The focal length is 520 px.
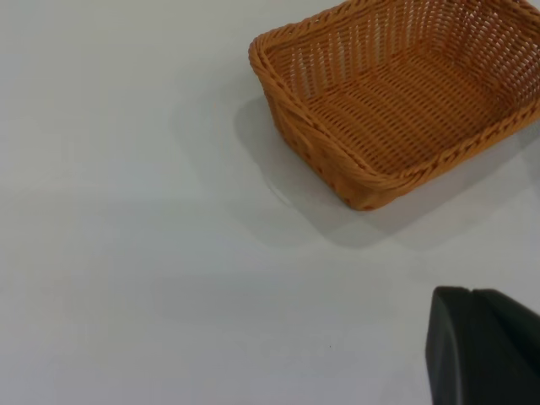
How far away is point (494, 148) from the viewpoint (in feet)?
1.726

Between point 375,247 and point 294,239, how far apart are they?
0.073 meters

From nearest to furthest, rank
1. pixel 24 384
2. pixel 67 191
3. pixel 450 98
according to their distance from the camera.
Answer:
1. pixel 24 384
2. pixel 67 191
3. pixel 450 98

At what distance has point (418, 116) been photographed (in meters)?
0.531

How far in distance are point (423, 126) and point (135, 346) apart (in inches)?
13.52

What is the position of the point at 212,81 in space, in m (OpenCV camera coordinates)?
(-0.066, -0.133, 0.541)

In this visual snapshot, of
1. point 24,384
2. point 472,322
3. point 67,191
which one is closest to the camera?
point 472,322

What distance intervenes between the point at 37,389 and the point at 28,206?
0.510 ft

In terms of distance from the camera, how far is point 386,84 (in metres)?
0.553

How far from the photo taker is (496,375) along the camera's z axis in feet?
0.302

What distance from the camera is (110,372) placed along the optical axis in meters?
0.376

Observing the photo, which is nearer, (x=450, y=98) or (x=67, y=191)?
(x=67, y=191)

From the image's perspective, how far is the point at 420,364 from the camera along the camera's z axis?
0.404m

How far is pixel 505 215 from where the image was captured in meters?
0.485

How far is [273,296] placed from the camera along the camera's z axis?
1.379 feet

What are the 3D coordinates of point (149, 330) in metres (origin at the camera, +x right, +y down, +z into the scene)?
(-0.095, 0.093, 0.396)

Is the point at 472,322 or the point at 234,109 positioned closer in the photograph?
the point at 472,322

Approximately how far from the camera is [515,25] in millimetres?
525

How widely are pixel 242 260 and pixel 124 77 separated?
23.9 cm

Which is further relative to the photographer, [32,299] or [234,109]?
[234,109]

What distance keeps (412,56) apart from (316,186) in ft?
0.691

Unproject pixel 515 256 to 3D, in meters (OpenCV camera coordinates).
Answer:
(0.213, 0.043, 0.462)

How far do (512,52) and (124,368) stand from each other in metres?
0.475
